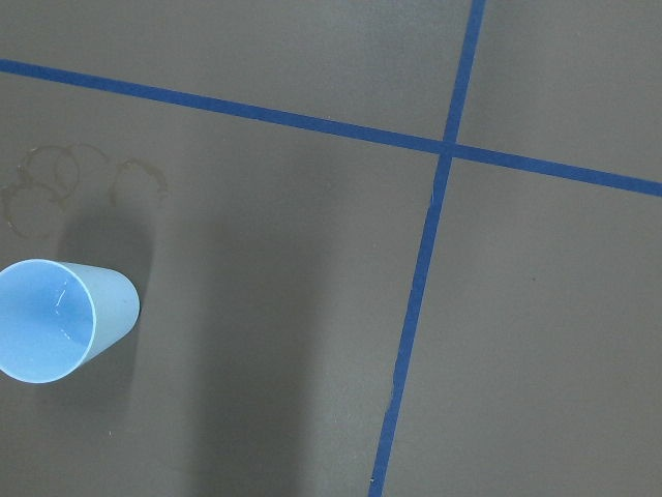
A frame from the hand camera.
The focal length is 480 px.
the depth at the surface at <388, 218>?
14.4 inches

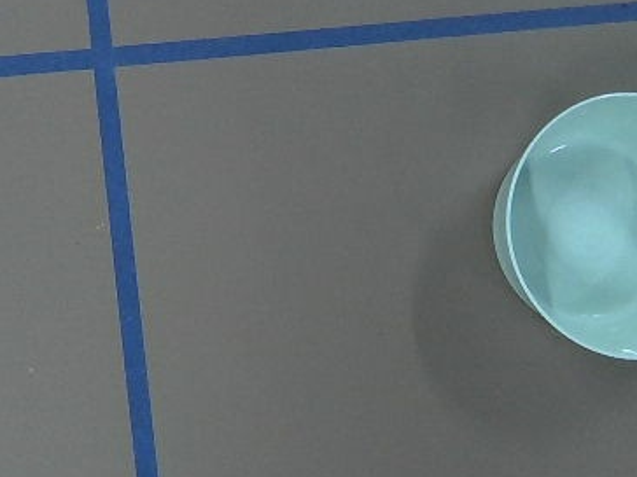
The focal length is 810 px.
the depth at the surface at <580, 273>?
16.7 inches

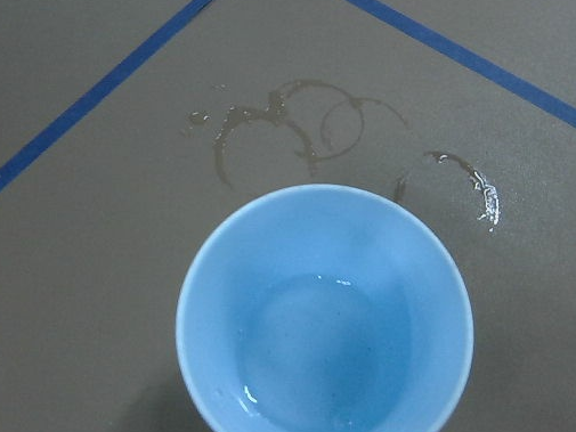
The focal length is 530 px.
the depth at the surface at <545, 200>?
9.6 inches

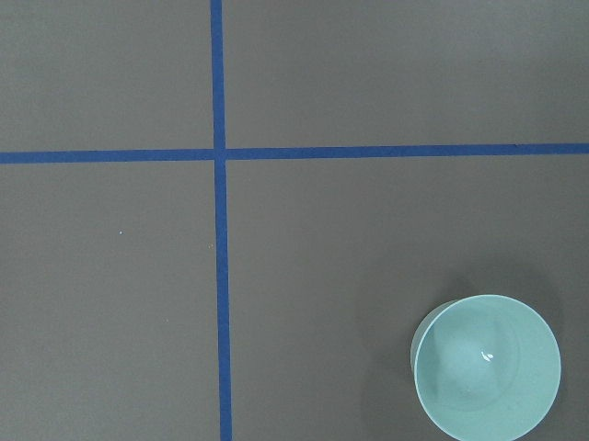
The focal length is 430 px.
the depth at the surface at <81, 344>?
14.5 inches

